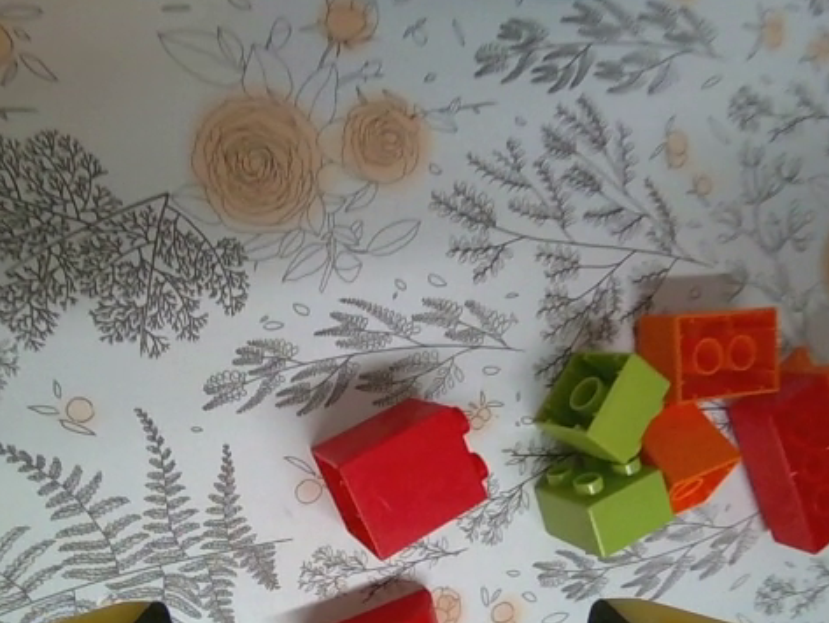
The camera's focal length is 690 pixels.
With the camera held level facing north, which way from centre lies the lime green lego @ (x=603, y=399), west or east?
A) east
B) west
A
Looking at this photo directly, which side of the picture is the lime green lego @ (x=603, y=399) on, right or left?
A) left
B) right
B
